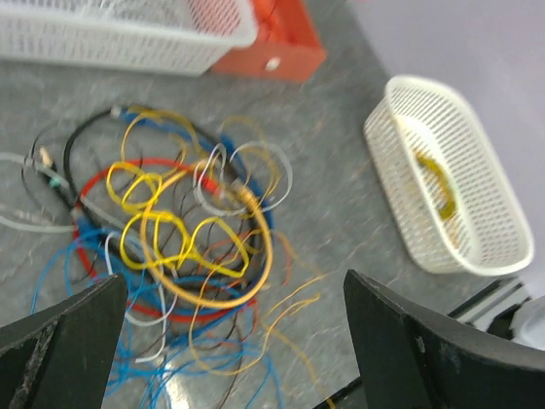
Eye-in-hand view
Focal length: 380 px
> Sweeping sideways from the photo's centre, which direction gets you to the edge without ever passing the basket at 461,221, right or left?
left
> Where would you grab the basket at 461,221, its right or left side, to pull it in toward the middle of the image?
left
